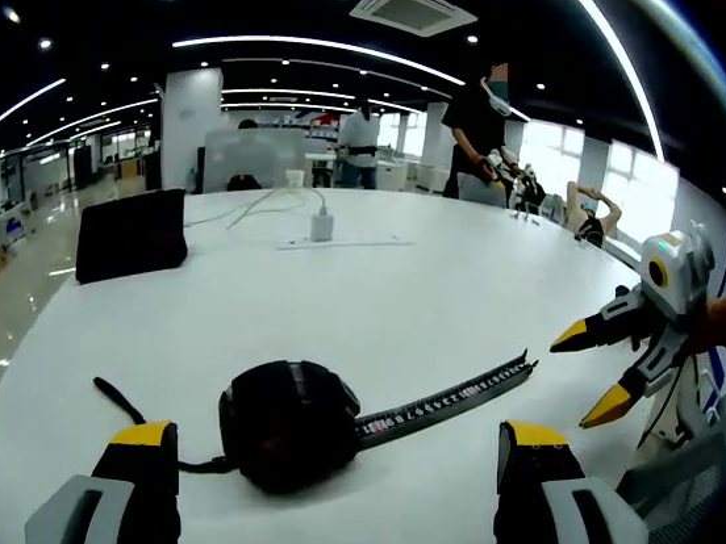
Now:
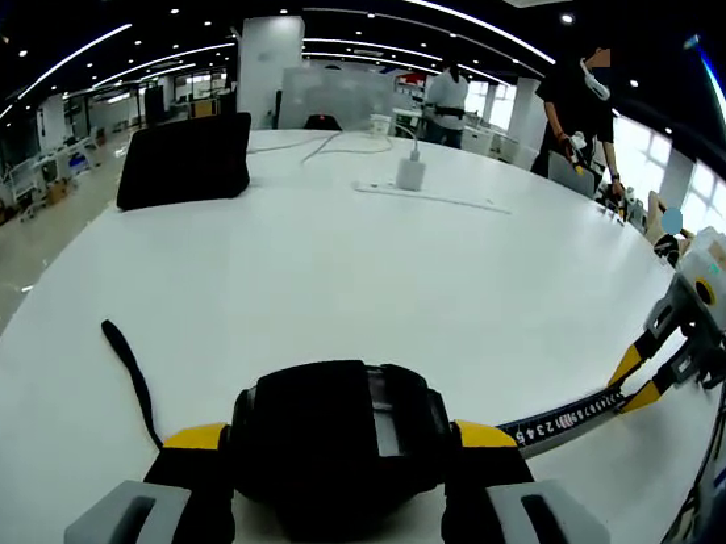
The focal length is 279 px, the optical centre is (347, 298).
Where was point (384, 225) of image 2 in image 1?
[303, 275]
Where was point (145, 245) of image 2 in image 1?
[111, 313]
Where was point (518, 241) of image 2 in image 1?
[421, 266]
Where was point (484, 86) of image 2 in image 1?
[396, 116]
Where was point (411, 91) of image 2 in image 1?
[325, 132]
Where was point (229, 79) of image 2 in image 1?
[152, 137]
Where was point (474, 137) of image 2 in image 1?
[387, 170]
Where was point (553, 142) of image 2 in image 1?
[466, 164]
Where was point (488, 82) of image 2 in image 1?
[400, 112]
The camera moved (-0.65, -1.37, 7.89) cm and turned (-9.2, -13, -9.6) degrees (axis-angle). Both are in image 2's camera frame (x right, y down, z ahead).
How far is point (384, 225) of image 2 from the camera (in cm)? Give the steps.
In image 1: (303, 275)
Lens distortion: small
Corrected for the turn = (303, 275) rotated by (9.2, 13, 9.6) degrees = (375, 227)
Shift in x = 375 - 384 = -9 px, too small to triangulate
Depth ≈ 34.1 cm
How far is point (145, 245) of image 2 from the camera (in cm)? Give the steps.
In image 1: (111, 313)
Lens distortion: too large to triangulate
Depth ≈ 27.1 cm
